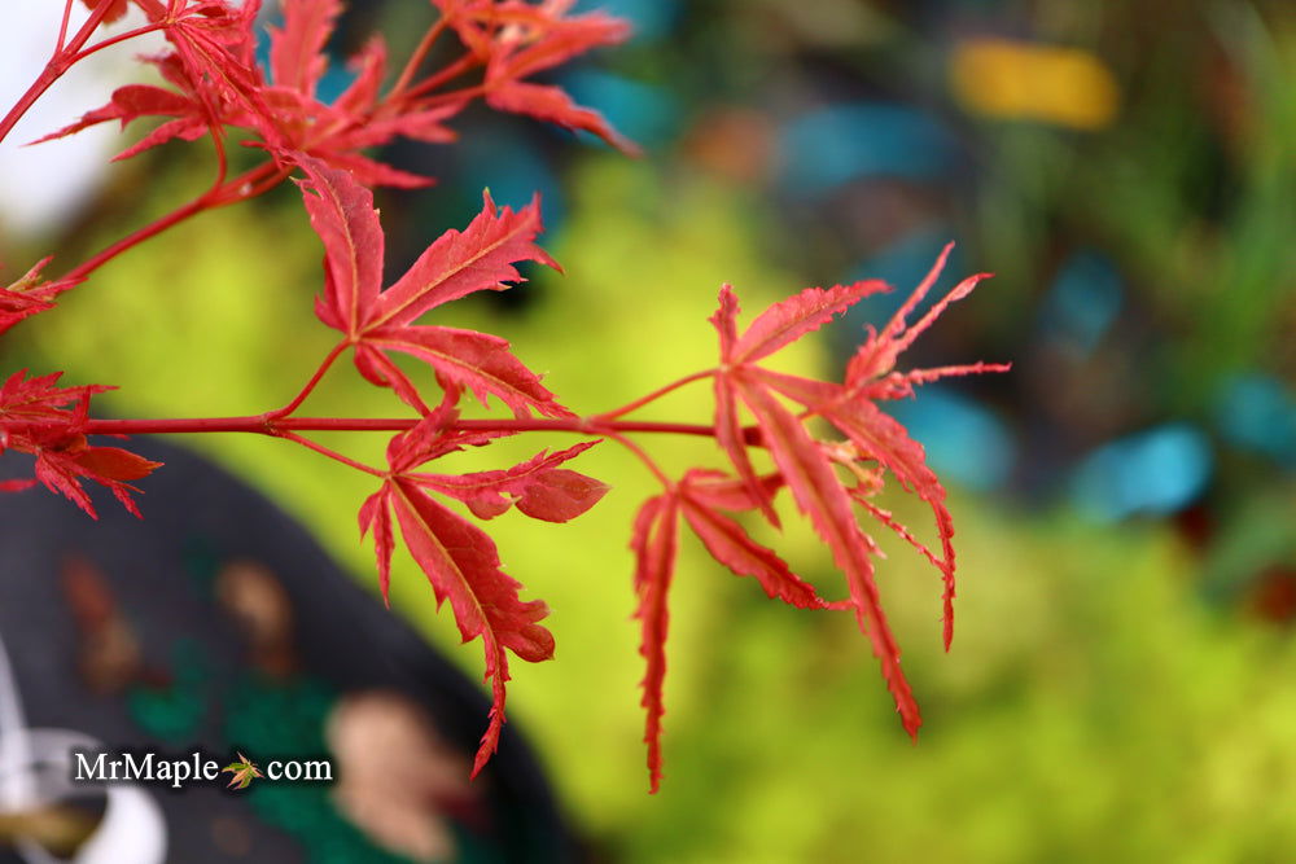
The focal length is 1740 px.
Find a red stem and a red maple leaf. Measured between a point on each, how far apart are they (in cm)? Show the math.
Red stem: at (379, 425), depth ≈ 25.4 cm
Red maple leaf: at (469, 544), depth ≈ 25.7 cm
Offset in the image plane ≈ 2.2 cm
Depth offset = 25.7 − 25.4 = 0.3 cm
Total distance = √(offset in the image plane² + depth offset²) = √(2.2² + 0.3²) = 2.2 cm
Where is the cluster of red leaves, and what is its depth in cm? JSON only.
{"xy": [802, 473], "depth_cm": 24.1}
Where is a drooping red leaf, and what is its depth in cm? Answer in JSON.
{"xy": [832, 530], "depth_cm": 23.9}
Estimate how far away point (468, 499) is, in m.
0.26
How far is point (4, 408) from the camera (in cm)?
26.3
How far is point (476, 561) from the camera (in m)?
0.26
